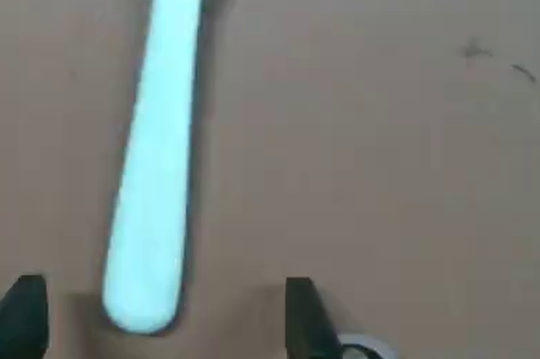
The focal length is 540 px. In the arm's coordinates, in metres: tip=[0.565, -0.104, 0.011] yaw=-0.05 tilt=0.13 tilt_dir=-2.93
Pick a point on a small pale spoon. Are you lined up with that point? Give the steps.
Small pale spoon: pixel (169, 45)
Where the gripper would land: (169, 293)
Error right in the picture ≈ 0.002 m
Error up in the picture ≈ 0.071 m
Picture right, in the arm's axes = (cos(yaw), sin(yaw)) = (cos(-0.05), sin(-0.05)) = (0.999, -0.050)
Picture up, in the arm's axes = (-sin(yaw), cos(yaw)) = (0.050, 0.999)
Move = error right × picture right + error up × picture up = 0.002 × (0.999, -0.050) + 0.071 × (0.050, 0.999) = (0.006, 0.071) m
Target = tip + move = (0.565, -0.104) + (0.006, 0.071) = (0.571, -0.033) m
Distance to move = √(0.006² + 0.071²) = 0.071 m
Lined up (within 0.02 m)? 0.071 ≥ 0.02, so no
